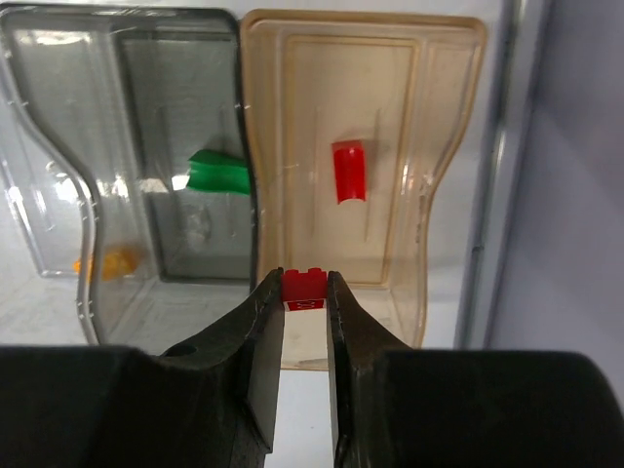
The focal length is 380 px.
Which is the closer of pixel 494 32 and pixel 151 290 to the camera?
pixel 494 32

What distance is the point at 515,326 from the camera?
25.2 centimetres

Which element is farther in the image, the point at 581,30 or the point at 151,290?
the point at 151,290

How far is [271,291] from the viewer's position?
0.120 m

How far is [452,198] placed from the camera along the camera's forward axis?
22.0 cm

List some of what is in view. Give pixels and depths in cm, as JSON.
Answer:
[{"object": "red brick", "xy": [303, 282], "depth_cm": 14.3}, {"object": "containers", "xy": [244, 97], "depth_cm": 13.4}]

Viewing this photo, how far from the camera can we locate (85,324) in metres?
0.183

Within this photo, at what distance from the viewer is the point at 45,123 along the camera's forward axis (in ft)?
0.663

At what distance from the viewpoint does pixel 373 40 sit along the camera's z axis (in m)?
0.180

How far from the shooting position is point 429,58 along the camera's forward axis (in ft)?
0.604

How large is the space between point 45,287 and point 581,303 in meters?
0.321

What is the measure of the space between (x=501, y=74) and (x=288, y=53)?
111 millimetres

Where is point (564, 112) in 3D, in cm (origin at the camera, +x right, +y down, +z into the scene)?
(12.5, -6.1, 19.4)

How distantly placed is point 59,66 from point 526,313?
0.297m

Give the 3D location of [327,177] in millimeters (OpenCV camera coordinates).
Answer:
(4, -30, 214)

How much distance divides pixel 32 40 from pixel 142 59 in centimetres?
5.2

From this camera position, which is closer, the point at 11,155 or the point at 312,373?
the point at 11,155

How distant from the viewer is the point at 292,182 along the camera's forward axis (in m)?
0.216
